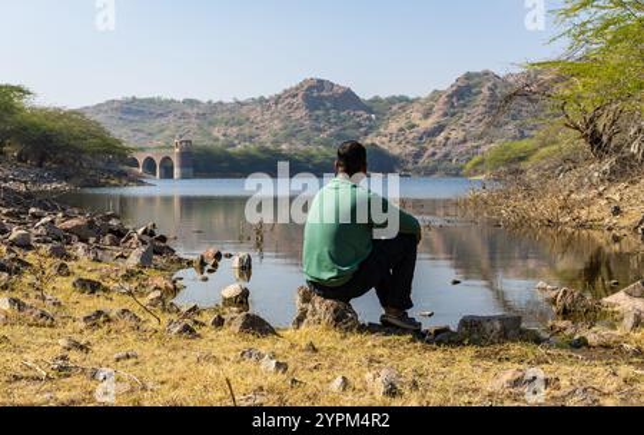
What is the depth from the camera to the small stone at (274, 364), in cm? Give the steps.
Opposite edges: (261, 362), (288, 369)
Actual size across the line of sight ≈ 23.2 cm
Size in the image = √((288 - 261)² + (369 - 362)²) = 28 px
Focal length ≈ 690 px
Distance = focal length · actual size / size in the image = 690 · 23.2 / 28 = 571.7 cm
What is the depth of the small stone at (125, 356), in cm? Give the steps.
Opposite edges: (113, 357), (137, 354)
Actual size across the line of sight ≈ 21.9 cm
Size in the image = √((137 - 113)² + (357 - 354)²) = 24 px
Distance = focal length · actual size / size in the image = 690 · 21.9 / 24 = 629.6 cm
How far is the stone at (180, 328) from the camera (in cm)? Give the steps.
Opposite edges: (166, 328), (198, 333)
Actual size across the line of sight ≈ 35.1 cm
Size in the image = √((198 - 166)² + (333 - 328)²) = 32 px
Distance = focal length · actual size / size in the image = 690 · 35.1 / 32 = 756.8 cm
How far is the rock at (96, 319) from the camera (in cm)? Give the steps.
Opposite edges: (83, 323), (108, 313)
Actual size across the line of sight ≈ 30.6 cm
Size in the image = √((108 - 83)² + (323 - 313)²) = 27 px
Distance = focal length · actual size / size in the image = 690 · 30.6 / 27 = 782.0 cm
